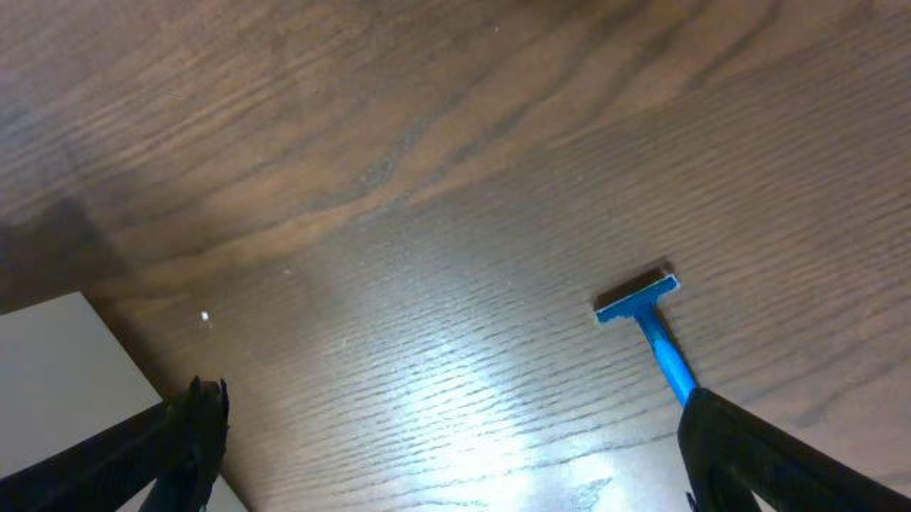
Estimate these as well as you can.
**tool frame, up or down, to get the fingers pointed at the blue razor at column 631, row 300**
Move the gripper down.

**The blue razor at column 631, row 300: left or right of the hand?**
My answer: right.

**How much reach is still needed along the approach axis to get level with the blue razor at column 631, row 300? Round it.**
It's 13 centimetres.

